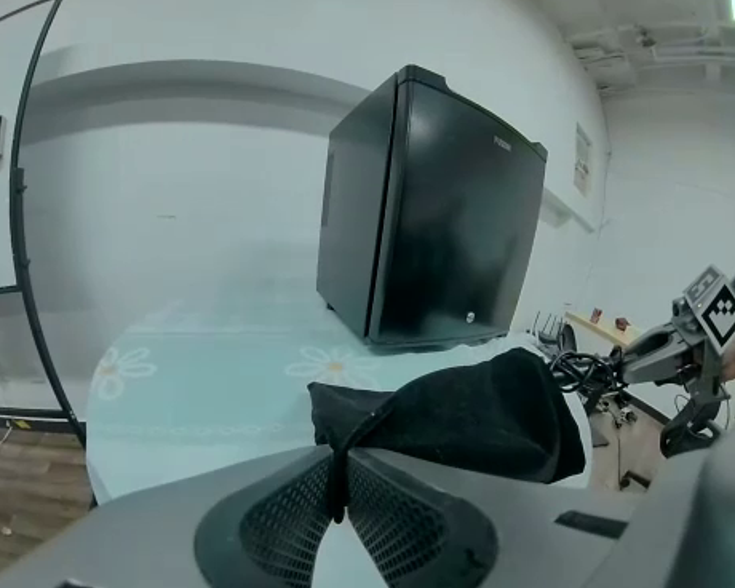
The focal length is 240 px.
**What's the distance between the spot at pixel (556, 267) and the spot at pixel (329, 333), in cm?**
239.9 cm

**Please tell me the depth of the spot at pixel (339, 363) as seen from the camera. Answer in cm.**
38.1 cm

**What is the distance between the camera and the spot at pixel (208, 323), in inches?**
17.5 in

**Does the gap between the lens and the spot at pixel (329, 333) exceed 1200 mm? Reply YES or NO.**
NO

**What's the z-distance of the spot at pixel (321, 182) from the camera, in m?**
0.884 m

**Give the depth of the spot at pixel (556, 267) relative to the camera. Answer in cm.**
198.7 cm

